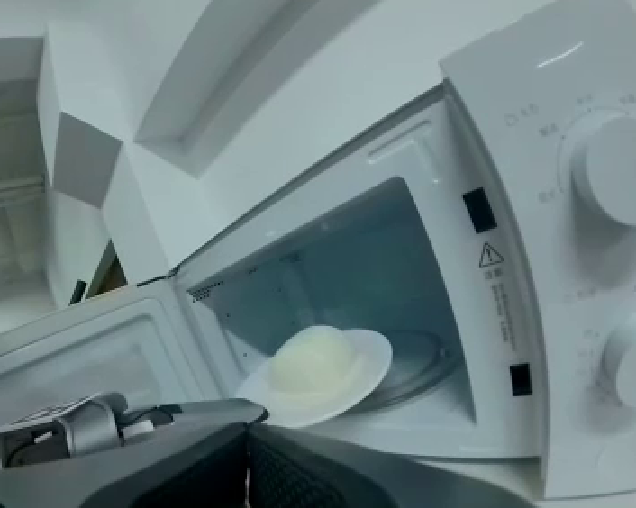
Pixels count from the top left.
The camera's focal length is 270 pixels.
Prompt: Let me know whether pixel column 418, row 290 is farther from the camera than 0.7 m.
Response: no

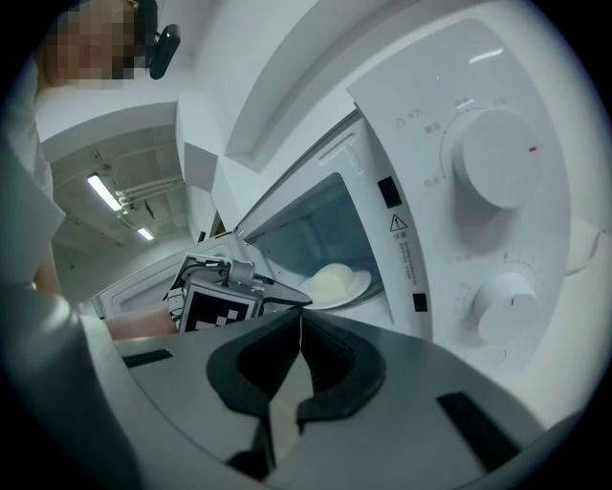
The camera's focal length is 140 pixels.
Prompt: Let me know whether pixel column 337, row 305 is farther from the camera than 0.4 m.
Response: no

